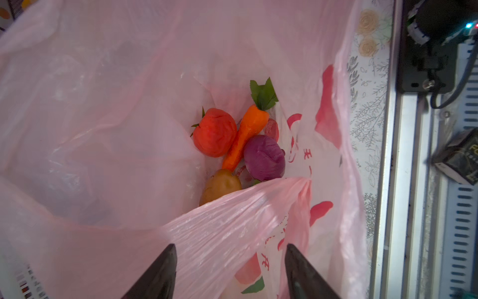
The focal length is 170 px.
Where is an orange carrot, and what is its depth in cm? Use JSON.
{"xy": [246, 134], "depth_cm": 25.9}
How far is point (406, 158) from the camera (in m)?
0.271
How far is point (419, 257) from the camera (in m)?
0.267
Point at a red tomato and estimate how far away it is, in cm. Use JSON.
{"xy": [214, 135], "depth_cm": 25.4}
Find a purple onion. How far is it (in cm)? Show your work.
Location: (265, 157)
Opposite edges: (244, 160), (284, 153)
Apparent size = √((284 − 244)² + (160 − 153)²) = 41 px
Real size ≈ 5.8 cm
Depth = focal length × real size ÷ apparent size = 170 × 5.8 ÷ 41 = 24.0 cm
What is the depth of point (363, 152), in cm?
28.2
